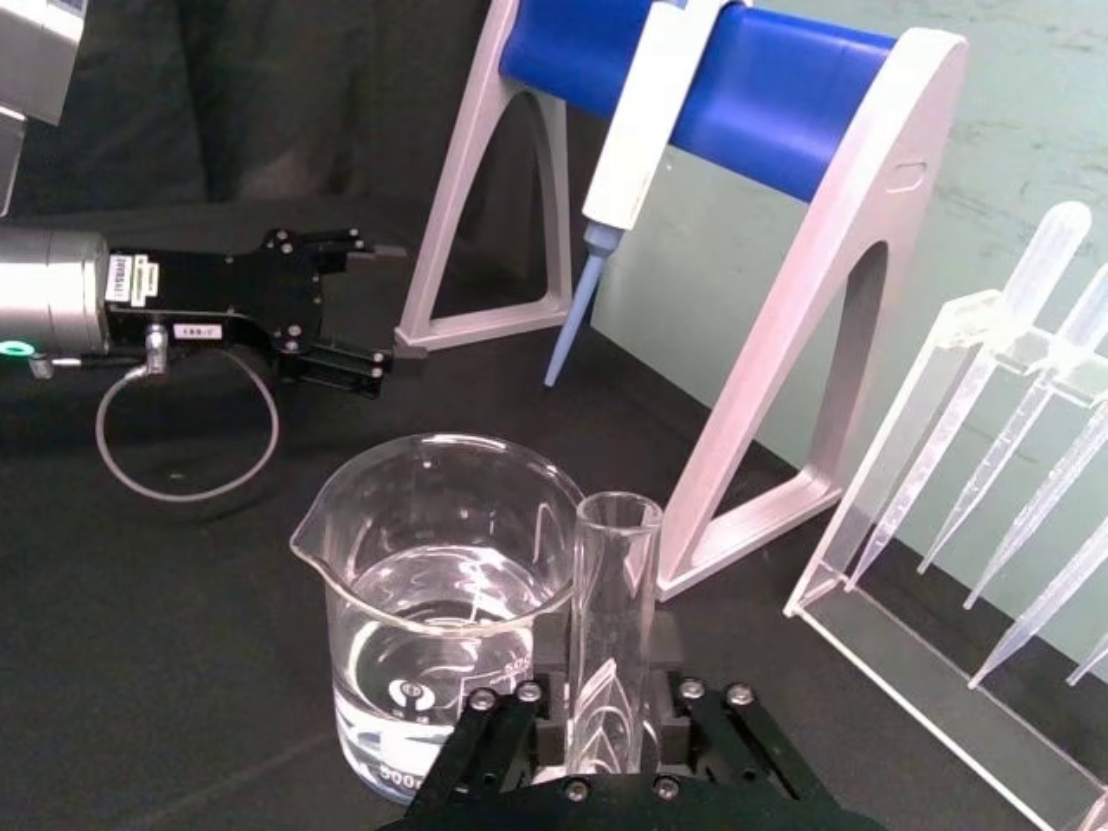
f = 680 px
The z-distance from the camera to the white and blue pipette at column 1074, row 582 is 28 centimetres.
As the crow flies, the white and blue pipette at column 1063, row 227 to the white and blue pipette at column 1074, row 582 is 14 centimetres.
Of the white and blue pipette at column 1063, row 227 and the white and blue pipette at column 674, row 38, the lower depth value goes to the white and blue pipette at column 1063, row 227.
